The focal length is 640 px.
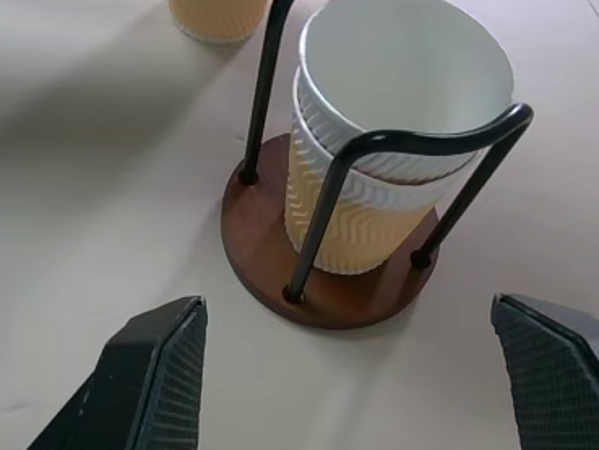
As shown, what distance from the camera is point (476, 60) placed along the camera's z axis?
233 millimetres

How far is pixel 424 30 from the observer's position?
0.241 m

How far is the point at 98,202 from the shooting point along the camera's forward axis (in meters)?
0.302

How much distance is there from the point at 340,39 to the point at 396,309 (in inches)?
4.92

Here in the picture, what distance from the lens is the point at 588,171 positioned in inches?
14.33

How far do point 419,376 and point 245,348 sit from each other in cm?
7.9

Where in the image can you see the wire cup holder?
(333, 291)

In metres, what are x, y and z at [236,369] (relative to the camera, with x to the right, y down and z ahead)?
(-0.028, 0.063, 0.277)

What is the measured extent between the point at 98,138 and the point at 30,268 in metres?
0.075

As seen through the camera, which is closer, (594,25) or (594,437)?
(594,437)

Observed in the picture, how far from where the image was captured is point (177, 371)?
80 millimetres

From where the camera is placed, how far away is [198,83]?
345 mm

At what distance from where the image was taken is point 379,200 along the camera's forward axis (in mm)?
224

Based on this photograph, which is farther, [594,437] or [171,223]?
[171,223]

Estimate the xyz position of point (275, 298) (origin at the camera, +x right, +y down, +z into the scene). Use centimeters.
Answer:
(-1.1, 3.3, 28.5)

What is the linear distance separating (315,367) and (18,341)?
0.127m

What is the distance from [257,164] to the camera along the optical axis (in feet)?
1.043
